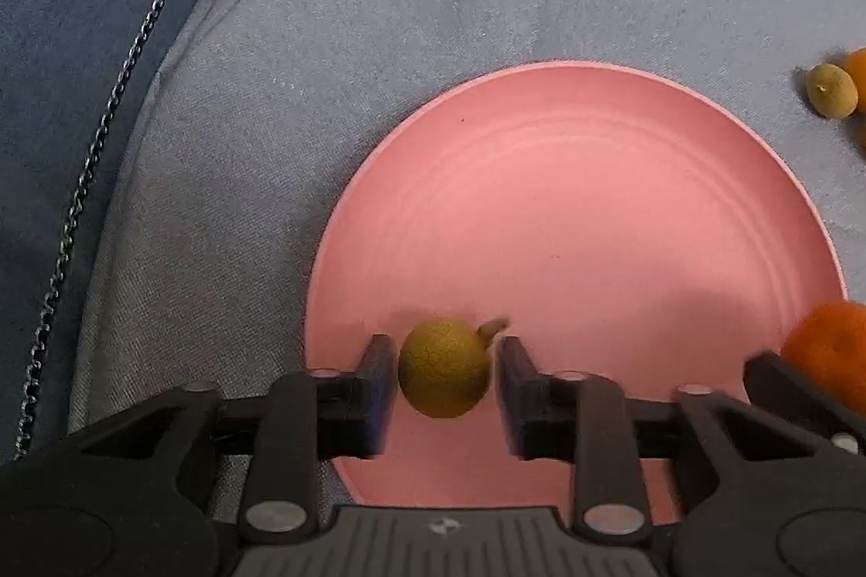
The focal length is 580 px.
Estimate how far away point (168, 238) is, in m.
0.183
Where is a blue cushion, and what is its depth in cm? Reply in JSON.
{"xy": [1, 3], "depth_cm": 11.8}
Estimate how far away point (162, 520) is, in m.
0.055
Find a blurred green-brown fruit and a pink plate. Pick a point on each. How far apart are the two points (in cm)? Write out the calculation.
Blurred green-brown fruit: pixel (445, 368), depth: about 13.4 cm
Pink plate: pixel (581, 196), depth: about 21.3 cm
Difference across the image: about 6.6 cm
Depth difference = 21.3 - 13.4 = 7.9 cm
Straight-line distance = sqrt(difference across the image^2 + depth difference^2) = sqrt(6.6^2 + 7.9^2) = 10.3 cm
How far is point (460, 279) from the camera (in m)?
0.198
